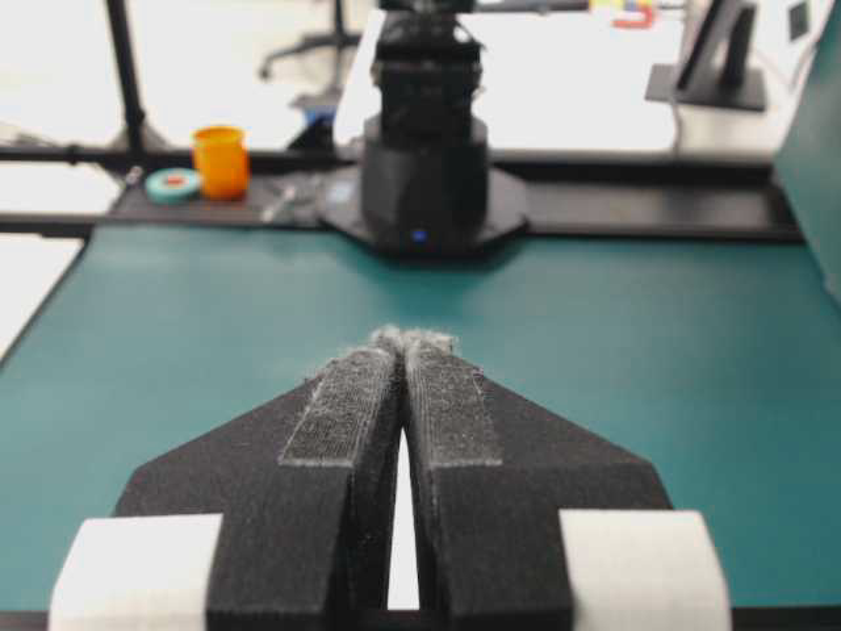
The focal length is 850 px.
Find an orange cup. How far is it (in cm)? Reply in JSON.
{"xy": [220, 158], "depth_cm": 84.4}
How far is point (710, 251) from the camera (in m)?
0.789
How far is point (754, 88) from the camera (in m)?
1.204
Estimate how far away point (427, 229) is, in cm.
76.7
